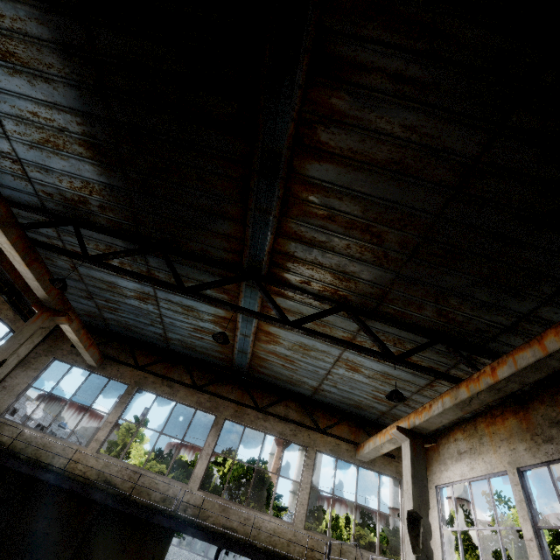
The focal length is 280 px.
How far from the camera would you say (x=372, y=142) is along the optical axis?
200 inches

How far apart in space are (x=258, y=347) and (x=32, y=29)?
10.4 metres

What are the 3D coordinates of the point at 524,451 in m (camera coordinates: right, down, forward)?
(7.00, 4.92, 8.02)

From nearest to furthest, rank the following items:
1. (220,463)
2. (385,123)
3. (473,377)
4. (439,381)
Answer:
(385,123) → (473,377) → (439,381) → (220,463)

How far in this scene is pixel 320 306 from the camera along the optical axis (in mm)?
8578

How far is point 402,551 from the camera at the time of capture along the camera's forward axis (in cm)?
1019

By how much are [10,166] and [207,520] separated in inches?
501

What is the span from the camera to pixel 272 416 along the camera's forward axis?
12.4 meters

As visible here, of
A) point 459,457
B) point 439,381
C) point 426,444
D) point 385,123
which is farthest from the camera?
point 459,457

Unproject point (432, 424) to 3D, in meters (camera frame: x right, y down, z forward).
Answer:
(4.37, 4.14, 8.01)

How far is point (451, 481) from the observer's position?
408 inches

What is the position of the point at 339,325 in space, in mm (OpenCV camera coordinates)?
(1917, 1469, 8953)

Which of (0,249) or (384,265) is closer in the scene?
(384,265)

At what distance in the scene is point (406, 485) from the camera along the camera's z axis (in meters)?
7.89

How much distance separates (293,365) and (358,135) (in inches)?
354

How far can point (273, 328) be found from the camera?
10133 millimetres

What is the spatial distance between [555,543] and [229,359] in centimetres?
1722

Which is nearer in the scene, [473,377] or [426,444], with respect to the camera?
[473,377]

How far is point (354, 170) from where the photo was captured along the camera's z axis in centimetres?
551

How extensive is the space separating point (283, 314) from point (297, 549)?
343 inches

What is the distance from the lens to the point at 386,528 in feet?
69.8

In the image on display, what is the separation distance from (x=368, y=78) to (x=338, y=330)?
266 inches

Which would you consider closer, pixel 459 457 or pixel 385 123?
pixel 385 123
